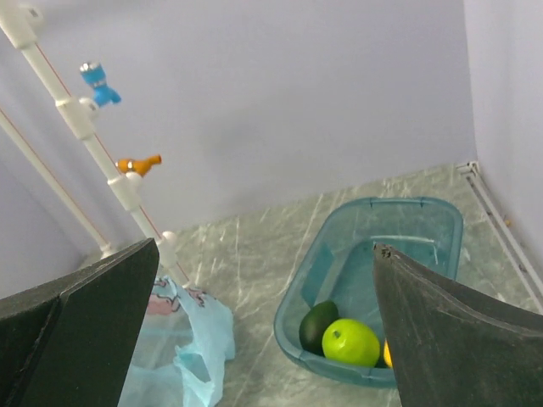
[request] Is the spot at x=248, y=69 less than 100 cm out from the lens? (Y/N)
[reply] Y
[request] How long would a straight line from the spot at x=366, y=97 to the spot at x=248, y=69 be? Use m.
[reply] 0.268 m
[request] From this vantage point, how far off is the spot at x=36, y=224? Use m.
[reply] 1.073 m
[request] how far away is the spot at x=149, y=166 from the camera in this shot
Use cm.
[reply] 75.8 cm
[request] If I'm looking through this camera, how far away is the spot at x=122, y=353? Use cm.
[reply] 11.8 cm
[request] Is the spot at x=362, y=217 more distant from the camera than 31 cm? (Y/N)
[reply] Y
